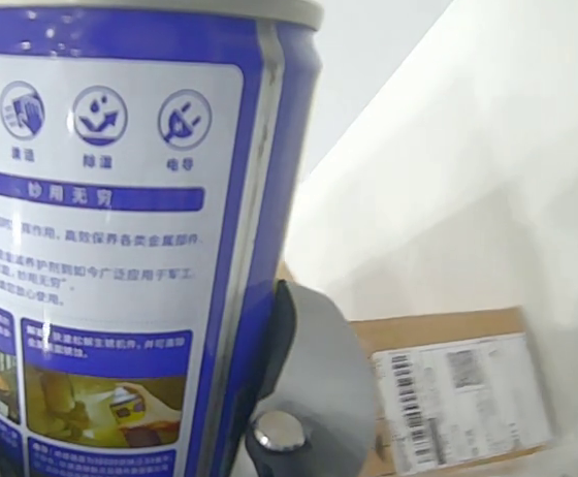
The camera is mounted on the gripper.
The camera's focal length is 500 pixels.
**Question:** Looking at this photo, what's the depth of the spot at pixel column 258, row 313, in inches?
**Answer:** The spot at pixel column 258, row 313 sits 3.6 inches from the camera.

**Question:** Tell me the distance from the camera to the spot at pixel column 408, row 428. Use inches.
**Answer:** Seen from the camera, the spot at pixel column 408, row 428 lies at a depth of 12.9 inches.

**Question:** Camera distance of the spot at pixel column 395, row 448, in inches?
**Answer:** Judging by eye, the spot at pixel column 395, row 448 is 12.5 inches from the camera.

**Question:** So how far away from us is the spot at pixel column 161, row 369 in this picture, in inches?
**Answer:** In this image, the depth of the spot at pixel column 161, row 369 is roughly 3.0 inches.

**Question:** I'd like the distance from the camera to the spot at pixel column 212, row 430. Use inches.
**Answer:** From where the picture was taken, the spot at pixel column 212, row 430 is about 3.5 inches away.

**Question:** The spot at pixel column 408, row 428 is how far from the spot at pixel column 258, row 313, in inches?
**Answer:** Measured in 3D, the distance from the spot at pixel column 258, row 313 to the spot at pixel column 408, row 428 is 10.7 inches.

**Question:** Depth to the spot at pixel column 154, row 7, please. Use inches.
**Answer:** The camera is separated from the spot at pixel column 154, row 7 by 2.5 inches.

